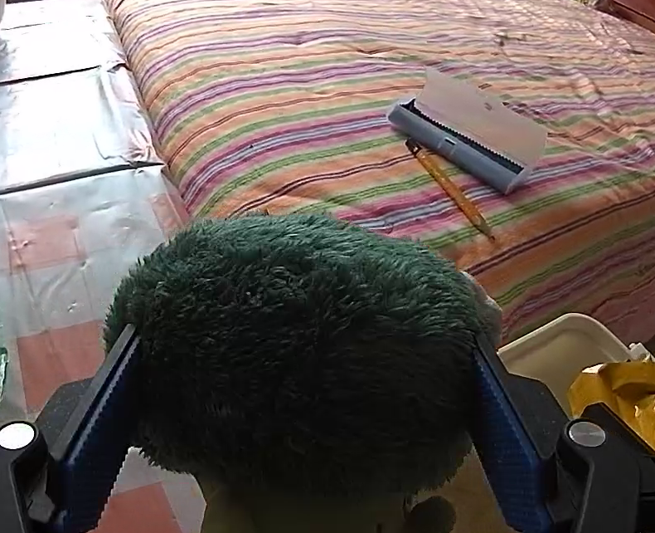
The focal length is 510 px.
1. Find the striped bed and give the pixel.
(x=380, y=76)
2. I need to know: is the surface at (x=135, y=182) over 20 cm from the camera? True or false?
true
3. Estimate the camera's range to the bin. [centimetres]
33.0 cm
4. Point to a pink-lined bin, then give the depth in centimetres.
I don't see any pink-lined bin in this image.
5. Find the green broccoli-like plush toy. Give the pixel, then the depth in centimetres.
(x=298, y=325), 10.0 cm
